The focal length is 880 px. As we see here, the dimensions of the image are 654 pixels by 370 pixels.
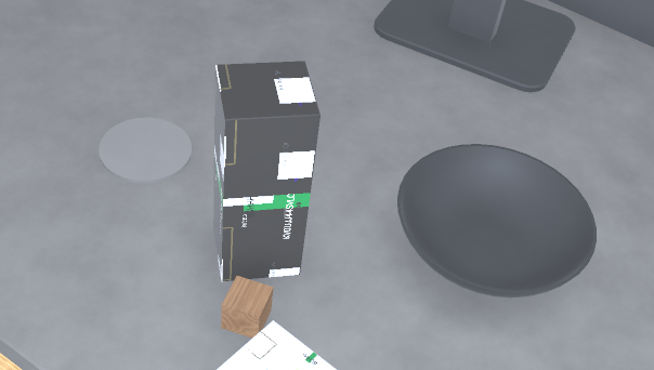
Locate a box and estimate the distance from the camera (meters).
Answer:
(262, 167), 0.690 meters

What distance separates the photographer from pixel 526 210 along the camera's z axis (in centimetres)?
87.3

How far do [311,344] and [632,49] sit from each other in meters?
0.612

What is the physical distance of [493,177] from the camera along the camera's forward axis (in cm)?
88.6

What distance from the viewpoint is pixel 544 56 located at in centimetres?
105.7

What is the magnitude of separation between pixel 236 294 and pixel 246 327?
0.029 m

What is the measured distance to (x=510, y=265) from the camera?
2.721 feet

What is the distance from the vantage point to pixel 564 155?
953 millimetres

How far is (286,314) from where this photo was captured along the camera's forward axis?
76.8 cm

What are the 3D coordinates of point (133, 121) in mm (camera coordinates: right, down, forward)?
(-201, -66, 914)

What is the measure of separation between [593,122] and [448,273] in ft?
1.115

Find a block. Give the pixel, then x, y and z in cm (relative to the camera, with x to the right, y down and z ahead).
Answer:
[246,306], at (-6.7, 10.1, 72.8)

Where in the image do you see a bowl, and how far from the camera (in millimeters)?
(496, 220), 869 millimeters

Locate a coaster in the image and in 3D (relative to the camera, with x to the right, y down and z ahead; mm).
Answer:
(145, 150), at (-183, -34, 886)

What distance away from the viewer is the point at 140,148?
887mm

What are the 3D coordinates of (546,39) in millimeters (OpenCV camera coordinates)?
(267, -177, 1082)

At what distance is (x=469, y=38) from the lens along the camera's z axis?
106.7 cm
